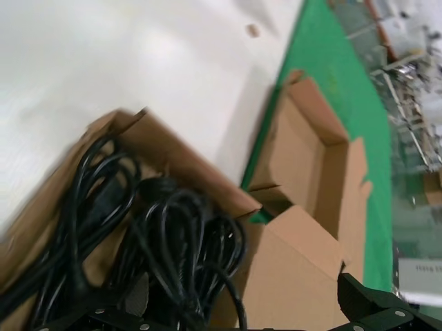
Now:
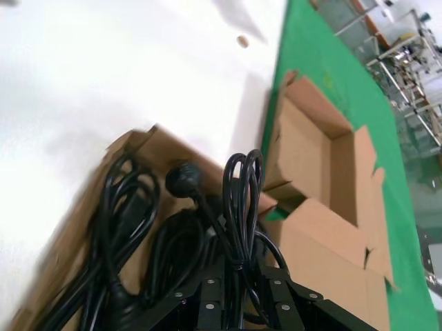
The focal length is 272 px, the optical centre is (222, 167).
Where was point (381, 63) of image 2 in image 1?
[386, 74]
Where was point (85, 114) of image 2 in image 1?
[70, 84]
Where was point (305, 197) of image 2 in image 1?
[291, 203]
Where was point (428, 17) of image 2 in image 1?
[438, 36]
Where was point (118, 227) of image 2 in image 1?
[89, 212]
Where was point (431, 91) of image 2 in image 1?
[428, 110]
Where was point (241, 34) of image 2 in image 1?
[252, 23]
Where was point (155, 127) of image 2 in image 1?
[143, 111]
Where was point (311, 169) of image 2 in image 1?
[301, 174]
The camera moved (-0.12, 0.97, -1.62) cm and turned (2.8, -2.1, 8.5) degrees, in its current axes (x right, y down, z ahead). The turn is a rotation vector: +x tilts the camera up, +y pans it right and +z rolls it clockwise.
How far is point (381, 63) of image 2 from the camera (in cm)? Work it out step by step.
Same point in image 1: (386, 74)
Lens distortion: small
Corrected for the turn = (386, 74) rotated by (-2.8, 2.1, -8.5) degrees = (382, 63)
Shift in x = 382 - 381 = 1 px, too small to triangulate
Depth by eye ≈ 409.6 cm
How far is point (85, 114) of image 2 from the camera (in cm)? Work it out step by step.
Same point in image 1: (70, 84)
Lens distortion: small
Corrected for the turn = (70, 84) rotated by (-2.8, 2.1, -8.5) degrees = (75, 122)
Shift in x = 75 - 85 = -10 px
Pixels from centre = 75 - 222 = -147 px
Depth = (focal length * move right - pixels from centre * move ahead) / shift = (272 * (-0.12) - (-147) * (-1.62)) / (-10) = (-32.64 - 238.14) / (-10) = -270.78 / (-10) = 27.1 cm
